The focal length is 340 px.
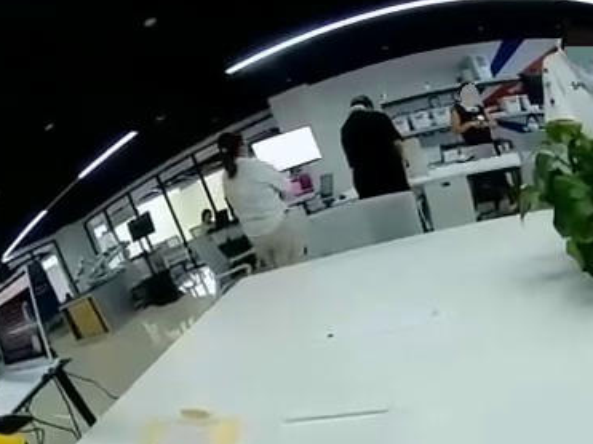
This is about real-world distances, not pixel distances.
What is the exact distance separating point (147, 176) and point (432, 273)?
507.8 centimetres

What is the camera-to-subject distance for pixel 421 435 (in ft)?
1.02

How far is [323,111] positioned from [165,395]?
455.3 cm

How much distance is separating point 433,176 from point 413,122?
2.06 metres

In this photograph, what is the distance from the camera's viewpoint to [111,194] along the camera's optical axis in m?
4.90

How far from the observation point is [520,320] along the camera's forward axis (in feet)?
1.50

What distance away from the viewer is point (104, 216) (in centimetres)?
482.3

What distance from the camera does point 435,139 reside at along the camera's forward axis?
4.25 metres

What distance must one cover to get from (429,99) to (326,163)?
5.769 feet

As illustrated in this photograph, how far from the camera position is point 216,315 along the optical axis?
3.275 ft

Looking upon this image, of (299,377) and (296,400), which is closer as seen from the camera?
(296,400)

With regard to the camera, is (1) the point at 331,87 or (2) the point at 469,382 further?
(1) the point at 331,87

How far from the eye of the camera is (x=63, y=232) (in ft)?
15.62

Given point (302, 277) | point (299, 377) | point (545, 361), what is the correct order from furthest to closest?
point (302, 277) > point (299, 377) > point (545, 361)

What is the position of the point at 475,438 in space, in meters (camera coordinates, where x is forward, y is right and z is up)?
(0.274, 0.208, -0.219)

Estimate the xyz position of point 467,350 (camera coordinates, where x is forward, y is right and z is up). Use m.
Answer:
(0.437, 0.267, -0.177)

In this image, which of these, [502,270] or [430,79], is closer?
[502,270]

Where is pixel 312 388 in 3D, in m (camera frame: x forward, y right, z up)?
(0.475, 0.029, -0.257)

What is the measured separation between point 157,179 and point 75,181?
1.30m

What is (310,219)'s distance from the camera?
126.6cm

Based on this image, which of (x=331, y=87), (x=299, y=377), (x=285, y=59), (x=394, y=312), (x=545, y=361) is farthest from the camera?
(x=331, y=87)

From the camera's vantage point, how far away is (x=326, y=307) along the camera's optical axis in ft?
2.55

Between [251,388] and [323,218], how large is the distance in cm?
80.2
